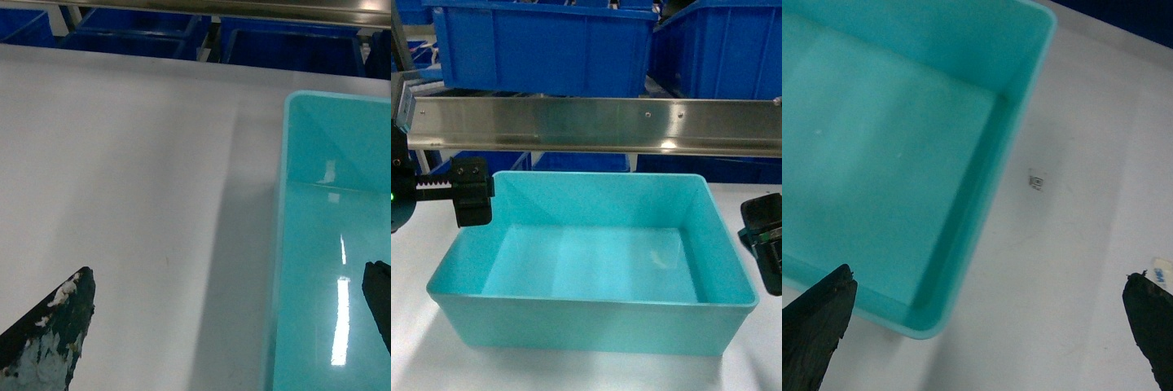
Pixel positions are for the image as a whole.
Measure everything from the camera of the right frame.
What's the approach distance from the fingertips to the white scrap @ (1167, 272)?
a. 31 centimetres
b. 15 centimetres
b.

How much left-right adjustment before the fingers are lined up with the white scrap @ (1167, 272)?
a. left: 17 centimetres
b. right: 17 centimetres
b.

